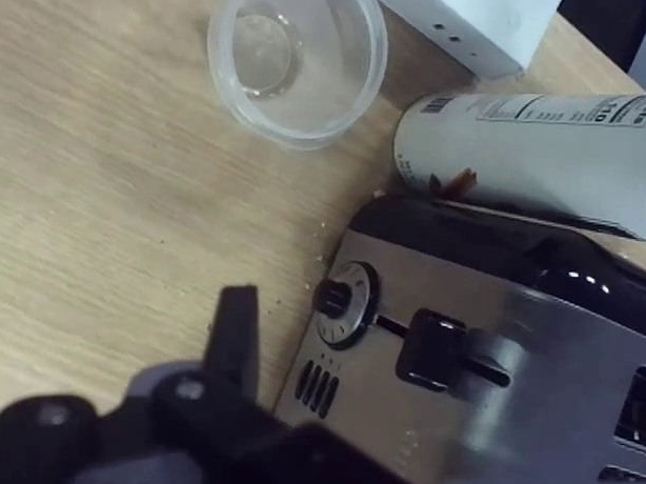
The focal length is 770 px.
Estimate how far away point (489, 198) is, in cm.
42.2
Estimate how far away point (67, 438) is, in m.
0.102
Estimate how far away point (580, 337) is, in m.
0.332
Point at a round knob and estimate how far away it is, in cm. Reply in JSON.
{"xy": [336, 300], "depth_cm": 42.2}
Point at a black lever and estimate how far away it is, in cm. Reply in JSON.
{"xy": [431, 350], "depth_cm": 34.1}
